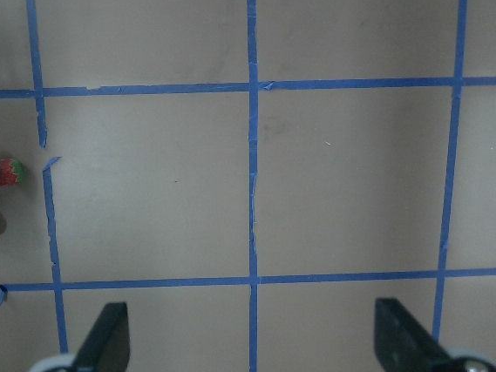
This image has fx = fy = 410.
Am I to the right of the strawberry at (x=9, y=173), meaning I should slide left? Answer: Yes.
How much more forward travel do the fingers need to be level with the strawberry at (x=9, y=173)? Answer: 11.4 inches.
